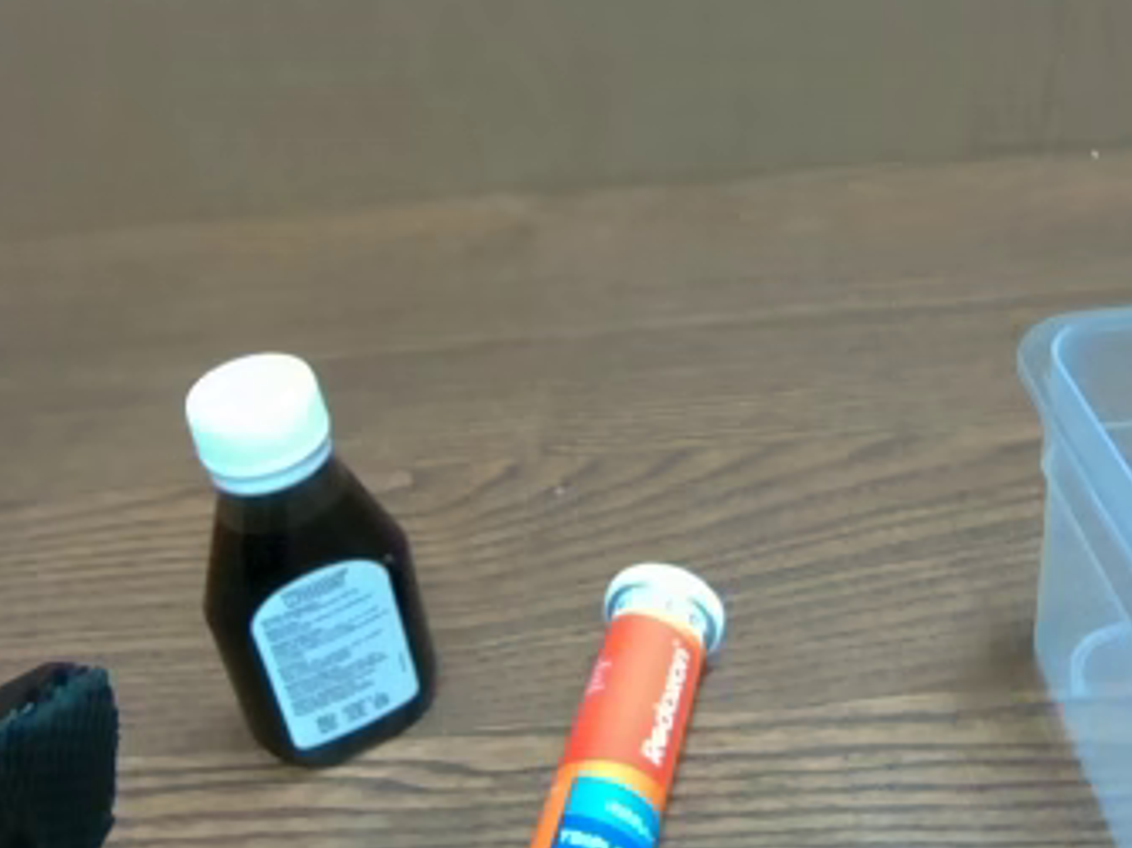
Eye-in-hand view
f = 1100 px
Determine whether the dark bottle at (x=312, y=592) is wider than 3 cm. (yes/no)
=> yes
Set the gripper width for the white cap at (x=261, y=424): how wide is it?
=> 2.9 cm
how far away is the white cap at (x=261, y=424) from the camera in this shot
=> 25.1 cm
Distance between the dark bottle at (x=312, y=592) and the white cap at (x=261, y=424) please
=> 4.5 cm
